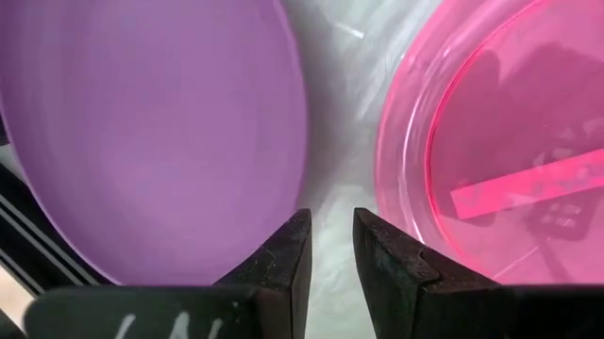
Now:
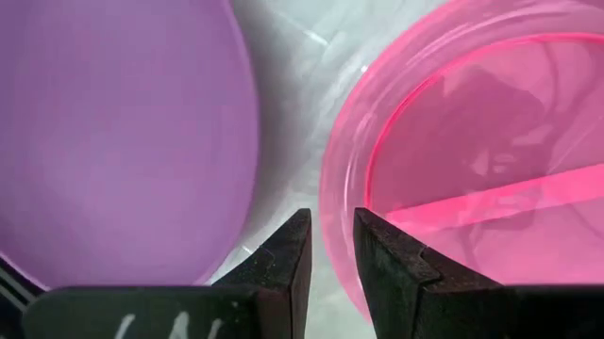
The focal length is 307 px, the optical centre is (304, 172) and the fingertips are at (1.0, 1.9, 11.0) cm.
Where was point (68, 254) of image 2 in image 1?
[131, 250]
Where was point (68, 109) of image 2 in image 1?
[122, 111]
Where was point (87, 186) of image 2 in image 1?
[143, 185]
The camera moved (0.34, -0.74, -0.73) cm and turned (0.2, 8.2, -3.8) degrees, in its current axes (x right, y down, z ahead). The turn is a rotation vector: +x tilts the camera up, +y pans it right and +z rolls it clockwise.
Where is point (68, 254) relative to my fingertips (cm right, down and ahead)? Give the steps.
In image 1: (131, 250)
Lens distortion: small
Without the rotation = (131, 250) rotated by (-0.2, -8.2, 3.8) degrees = (62, 245)
Shift in y = 245 − 254 = -9 px, too small to triangulate
Depth ≈ 17.0 cm
Right of the camera ≈ -13.3 cm
Down from the camera ≈ 4.6 cm
Offset = (right, down, depth) − fingertips = (-13.3, 4.6, 17.0) − (1.0, 1.9, 11.0) = (-14.3, 2.7, 6.0) cm
Is that point where the fingertips would close? no
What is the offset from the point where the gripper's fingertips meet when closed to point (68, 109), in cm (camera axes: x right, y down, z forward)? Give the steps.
In image 1: (122, 111)
Lens distortion: small
Without the rotation = (122, 111) rotated by (-0.2, -8.2, 3.8) degrees = (62, 91)
Shift in y = 91 − 109 = -18 px
Pixels from centre = 91 − 172 = -81 px
Depth = (focal length × move down − pixels from centre × move ahead) / shift = (307 × (-0.74) − (-81) × (-0.73)) / (-18) = (-227.18 − 59.13) / (-18) = -286.31 / (-18) = 15.9 cm
Right of the camera ≈ -12.4 cm
Down from the camera ≈ -3.3 cm
Offset = (right, down, depth) − fingertips = (-12.4, -3.3, 15.9) − (1.0, 1.9, 11.0) = (-13.4, -5.2, 4.9) cm
Is that point where the fingertips would close? no
